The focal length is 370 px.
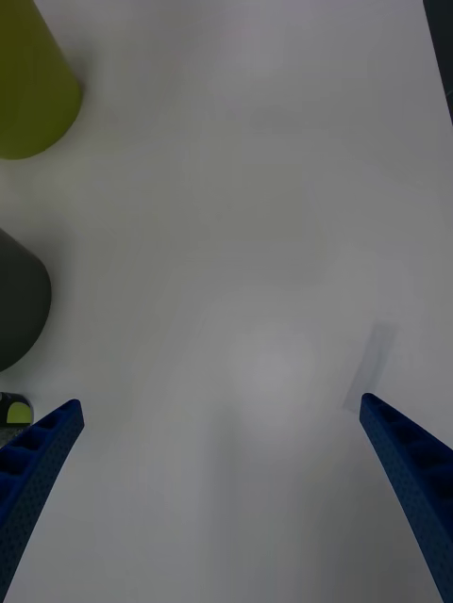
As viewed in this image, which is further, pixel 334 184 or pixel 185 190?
pixel 185 190

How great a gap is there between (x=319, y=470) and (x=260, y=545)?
0.249 ft

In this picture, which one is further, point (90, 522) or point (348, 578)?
point (90, 522)

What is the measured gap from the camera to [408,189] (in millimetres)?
359

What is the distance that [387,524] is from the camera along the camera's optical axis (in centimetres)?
28.3

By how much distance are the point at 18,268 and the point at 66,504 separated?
0.740 feet

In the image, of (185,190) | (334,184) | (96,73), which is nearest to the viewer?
(334,184)

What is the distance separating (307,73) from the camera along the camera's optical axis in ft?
1.388

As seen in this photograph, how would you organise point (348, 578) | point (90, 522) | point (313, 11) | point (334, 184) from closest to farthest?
point (348, 578) → point (90, 522) → point (334, 184) → point (313, 11)

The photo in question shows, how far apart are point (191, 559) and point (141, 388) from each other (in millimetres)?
149

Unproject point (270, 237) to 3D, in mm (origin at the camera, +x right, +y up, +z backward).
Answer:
(45, 66, -372)

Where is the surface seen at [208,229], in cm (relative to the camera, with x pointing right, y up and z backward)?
(-1.8, 7.8, -38.9)

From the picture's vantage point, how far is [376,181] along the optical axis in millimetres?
368

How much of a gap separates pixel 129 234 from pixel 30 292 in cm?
11.8

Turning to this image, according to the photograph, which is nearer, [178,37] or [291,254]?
[291,254]

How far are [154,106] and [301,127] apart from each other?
0.609ft

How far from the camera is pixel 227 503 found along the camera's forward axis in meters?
0.309

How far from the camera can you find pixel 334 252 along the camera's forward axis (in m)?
0.355

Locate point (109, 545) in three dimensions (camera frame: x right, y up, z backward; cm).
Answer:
(-10.1, -21.0, -31.9)

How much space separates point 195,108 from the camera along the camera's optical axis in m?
0.441

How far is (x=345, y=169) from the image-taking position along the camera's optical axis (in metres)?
0.378

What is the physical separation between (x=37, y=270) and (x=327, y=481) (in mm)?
347

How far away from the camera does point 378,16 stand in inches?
16.85
